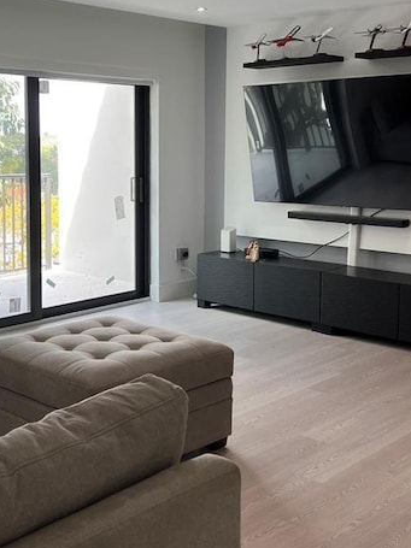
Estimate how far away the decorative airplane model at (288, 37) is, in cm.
595.7
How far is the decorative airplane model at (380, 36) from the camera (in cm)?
547.3
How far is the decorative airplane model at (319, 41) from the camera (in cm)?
578.9
